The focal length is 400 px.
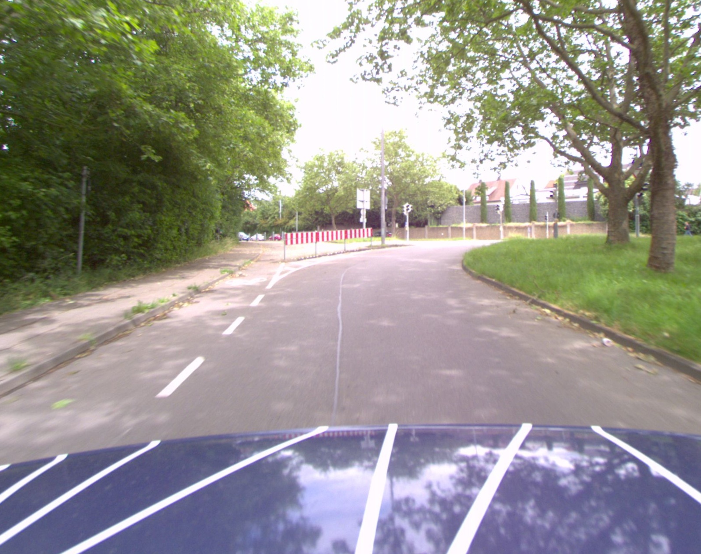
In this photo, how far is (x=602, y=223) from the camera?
41.2 metres

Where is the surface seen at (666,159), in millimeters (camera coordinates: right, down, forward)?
(6434, -2345, 7139)

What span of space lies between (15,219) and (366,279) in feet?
24.9

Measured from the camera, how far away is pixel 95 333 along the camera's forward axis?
632cm

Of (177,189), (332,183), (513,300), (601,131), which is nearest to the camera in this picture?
(513,300)

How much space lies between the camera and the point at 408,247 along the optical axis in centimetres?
2306

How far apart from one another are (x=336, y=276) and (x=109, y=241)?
19.6 feet

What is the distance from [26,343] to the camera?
233 inches

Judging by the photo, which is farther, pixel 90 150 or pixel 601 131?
pixel 601 131

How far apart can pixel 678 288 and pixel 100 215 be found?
13004mm

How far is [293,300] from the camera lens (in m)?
8.85

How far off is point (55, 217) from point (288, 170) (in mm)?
27272

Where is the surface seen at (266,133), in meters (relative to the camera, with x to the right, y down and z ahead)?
(-2.57, -4.51, 12.33)

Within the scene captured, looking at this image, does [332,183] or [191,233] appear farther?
[332,183]

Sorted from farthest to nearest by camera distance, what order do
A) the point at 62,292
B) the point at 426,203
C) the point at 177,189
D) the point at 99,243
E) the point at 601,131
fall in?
the point at 426,203
the point at 601,131
the point at 177,189
the point at 99,243
the point at 62,292

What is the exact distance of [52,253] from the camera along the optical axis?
9.28m

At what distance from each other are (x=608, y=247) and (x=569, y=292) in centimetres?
854

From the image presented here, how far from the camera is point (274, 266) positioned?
16.9 meters

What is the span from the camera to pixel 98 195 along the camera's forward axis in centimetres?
1123

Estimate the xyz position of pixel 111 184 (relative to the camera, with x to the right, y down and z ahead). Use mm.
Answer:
(-6002, -2390, 10627)

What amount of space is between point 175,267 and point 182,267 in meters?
0.52

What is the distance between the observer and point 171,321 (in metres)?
7.49
